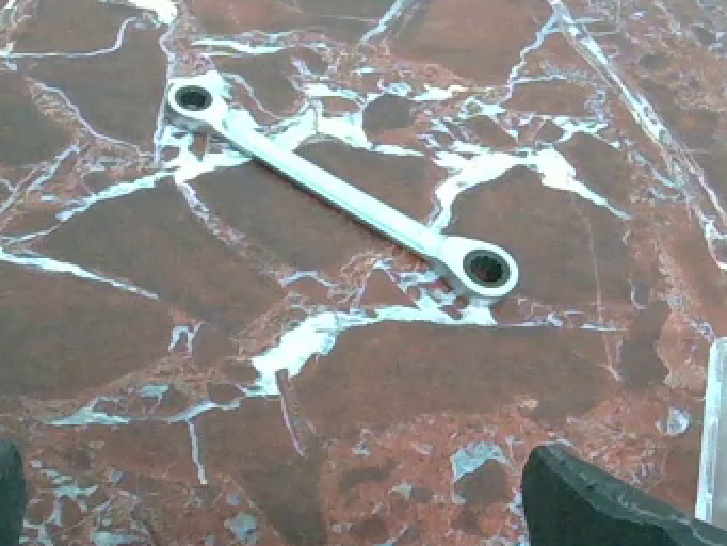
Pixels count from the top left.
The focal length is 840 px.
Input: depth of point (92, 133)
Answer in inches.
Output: ~11.4in
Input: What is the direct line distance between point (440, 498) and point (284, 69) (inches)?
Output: ~7.0in
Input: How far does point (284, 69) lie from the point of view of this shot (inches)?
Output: ~13.0in
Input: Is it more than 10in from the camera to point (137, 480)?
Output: no
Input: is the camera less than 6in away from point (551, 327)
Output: no
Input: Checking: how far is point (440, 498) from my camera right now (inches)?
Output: ~9.2in
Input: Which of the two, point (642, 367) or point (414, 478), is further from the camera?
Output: point (642, 367)
